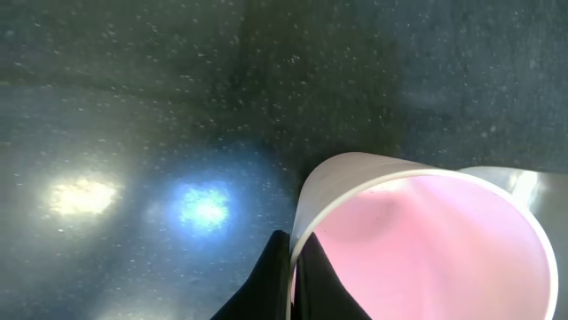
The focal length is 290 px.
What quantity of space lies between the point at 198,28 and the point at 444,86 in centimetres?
14.5

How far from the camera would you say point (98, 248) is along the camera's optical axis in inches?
5.45

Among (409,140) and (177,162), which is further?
(409,140)

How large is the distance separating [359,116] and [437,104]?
2.17 inches

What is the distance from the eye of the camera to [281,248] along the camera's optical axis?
0.283 ft

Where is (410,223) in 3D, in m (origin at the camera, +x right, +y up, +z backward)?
(0.069, -0.033, -0.150)

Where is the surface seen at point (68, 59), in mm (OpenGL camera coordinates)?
(-84, 41, -115)

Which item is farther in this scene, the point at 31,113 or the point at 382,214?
the point at 382,214

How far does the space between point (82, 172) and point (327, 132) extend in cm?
12.0

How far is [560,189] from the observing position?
0.772 ft

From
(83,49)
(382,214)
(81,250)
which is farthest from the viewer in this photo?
(382,214)

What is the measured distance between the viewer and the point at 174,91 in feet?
0.43

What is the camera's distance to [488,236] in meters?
0.11

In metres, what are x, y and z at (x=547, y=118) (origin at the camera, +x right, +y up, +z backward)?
(0.198, 0.031, -0.209)

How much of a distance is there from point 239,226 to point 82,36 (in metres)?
0.11

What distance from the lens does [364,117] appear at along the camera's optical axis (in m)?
0.16

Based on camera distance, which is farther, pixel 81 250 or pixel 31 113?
pixel 81 250

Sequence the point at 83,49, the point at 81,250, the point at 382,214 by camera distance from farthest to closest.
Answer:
the point at 382,214 → the point at 81,250 → the point at 83,49

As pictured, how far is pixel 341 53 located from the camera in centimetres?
14.9

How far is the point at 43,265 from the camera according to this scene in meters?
0.13

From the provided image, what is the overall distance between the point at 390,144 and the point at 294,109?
6.6cm

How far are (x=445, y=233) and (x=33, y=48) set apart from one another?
0.19 meters

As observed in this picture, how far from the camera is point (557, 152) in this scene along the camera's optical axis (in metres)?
0.22
